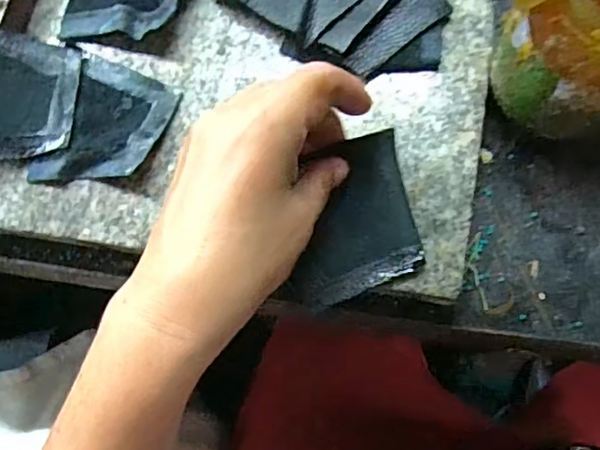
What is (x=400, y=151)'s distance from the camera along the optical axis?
0.999 feet

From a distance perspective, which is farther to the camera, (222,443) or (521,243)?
(222,443)

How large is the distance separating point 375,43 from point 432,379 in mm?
342

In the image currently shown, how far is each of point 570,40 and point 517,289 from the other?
0.117 meters

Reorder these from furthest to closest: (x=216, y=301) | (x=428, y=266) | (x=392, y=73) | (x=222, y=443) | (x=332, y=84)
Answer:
(x=222, y=443) → (x=392, y=73) → (x=428, y=266) → (x=332, y=84) → (x=216, y=301)

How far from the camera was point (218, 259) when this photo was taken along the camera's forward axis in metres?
0.214

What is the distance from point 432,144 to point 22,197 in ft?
0.731

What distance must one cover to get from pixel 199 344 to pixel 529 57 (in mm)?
194

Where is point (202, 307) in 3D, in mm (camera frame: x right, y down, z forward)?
(-38, 32, 212)

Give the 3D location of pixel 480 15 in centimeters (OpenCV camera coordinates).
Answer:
(9.2, -10.8, 32.2)

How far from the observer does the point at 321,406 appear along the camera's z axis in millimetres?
528

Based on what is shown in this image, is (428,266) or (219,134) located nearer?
(219,134)

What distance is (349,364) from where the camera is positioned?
0.549m

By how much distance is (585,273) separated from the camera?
0.980 feet

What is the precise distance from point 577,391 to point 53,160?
1.510 feet

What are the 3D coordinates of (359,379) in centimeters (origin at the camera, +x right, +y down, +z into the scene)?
(5.6, 15.0, 54.4)

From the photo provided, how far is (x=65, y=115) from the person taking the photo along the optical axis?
0.314 metres

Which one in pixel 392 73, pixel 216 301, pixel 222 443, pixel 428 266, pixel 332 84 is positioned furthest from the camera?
pixel 222 443

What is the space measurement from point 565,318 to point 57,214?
0.881ft

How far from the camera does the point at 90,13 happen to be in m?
0.329

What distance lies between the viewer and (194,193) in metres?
0.224

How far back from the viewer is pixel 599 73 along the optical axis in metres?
0.260
